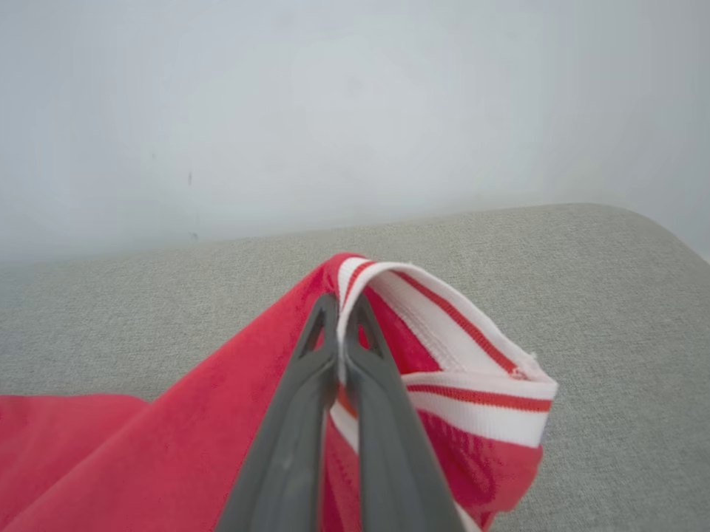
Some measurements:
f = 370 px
depth of pixel (268,216)
Reply in plain English.
Answer:
Roughly 519 mm.
Is distance camera to pixel (668,296) smaller than 200 mm? Reply YES or NO.
Answer:
NO.
please estimate depth for pixel (550,54)
Reply in plain English.
Answer:
Estimated at 419 mm.
